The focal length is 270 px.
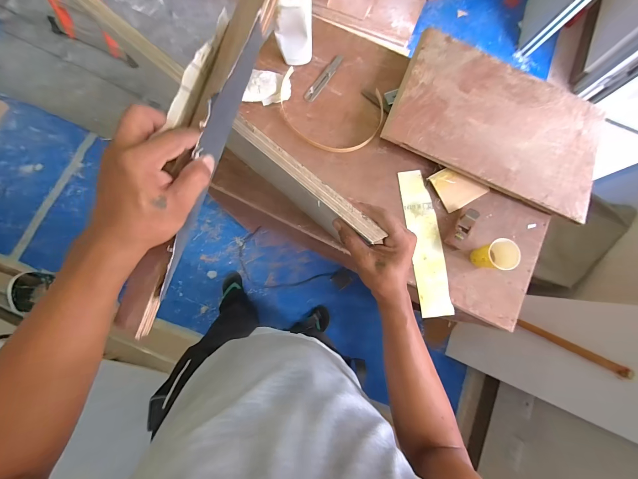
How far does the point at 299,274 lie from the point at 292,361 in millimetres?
1090

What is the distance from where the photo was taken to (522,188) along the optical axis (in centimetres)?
70.2

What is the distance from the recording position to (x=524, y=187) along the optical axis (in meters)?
0.703

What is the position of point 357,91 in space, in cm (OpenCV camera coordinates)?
(10.9, -42.1, 76.4)

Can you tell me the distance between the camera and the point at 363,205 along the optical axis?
1.104 ft

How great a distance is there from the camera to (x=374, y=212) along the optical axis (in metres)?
0.329

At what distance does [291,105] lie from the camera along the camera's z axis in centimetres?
75.5

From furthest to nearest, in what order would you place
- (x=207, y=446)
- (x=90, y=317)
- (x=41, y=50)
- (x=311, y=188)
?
1. (x=41, y=50)
2. (x=311, y=188)
3. (x=90, y=317)
4. (x=207, y=446)

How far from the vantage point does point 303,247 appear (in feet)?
4.729

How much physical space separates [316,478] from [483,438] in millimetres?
1521

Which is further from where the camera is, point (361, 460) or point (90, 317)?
point (90, 317)

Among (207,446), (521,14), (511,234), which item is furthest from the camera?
(521,14)

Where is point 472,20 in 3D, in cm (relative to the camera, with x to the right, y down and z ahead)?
(99.7, -142.2, 174.5)

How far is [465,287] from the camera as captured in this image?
0.686 m

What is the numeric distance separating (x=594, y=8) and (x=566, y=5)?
52.5 cm

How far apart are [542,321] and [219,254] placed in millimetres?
1491

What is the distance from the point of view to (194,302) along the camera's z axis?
141.8 centimetres

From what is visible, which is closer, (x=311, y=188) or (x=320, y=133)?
(x=311, y=188)

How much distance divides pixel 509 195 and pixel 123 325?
5.332ft

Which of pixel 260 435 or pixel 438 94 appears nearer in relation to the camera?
pixel 260 435

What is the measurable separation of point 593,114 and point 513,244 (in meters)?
0.563

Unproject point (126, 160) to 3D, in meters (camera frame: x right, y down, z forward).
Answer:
(-0.159, -0.066, 0.222)

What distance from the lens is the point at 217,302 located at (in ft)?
4.604
